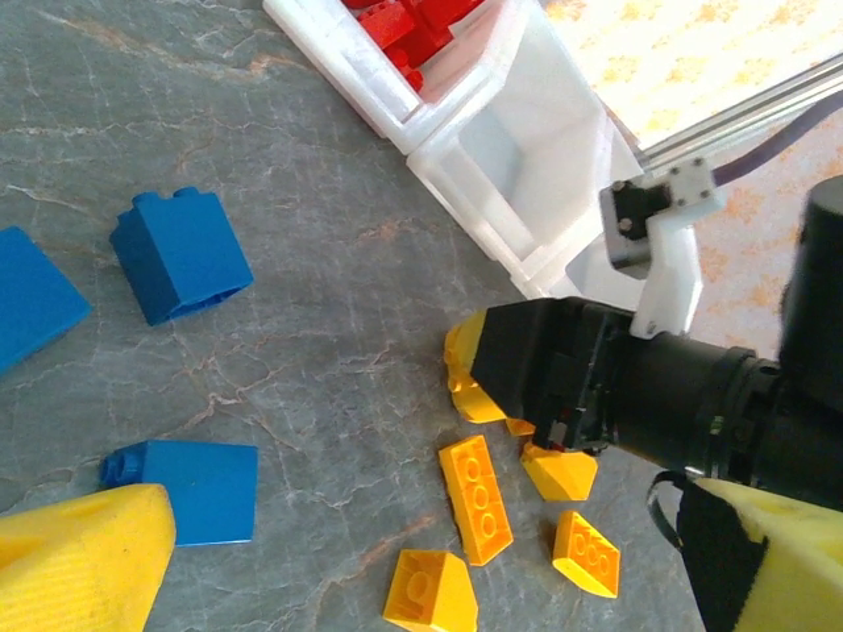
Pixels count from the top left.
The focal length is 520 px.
Fingertips to the loose yellow-orange bricks at (474, 498), what's the distance? 20.7 cm
What is the Euclidean distance from the gripper fingertips to the blue brick at (186, 491)? 10.4 cm
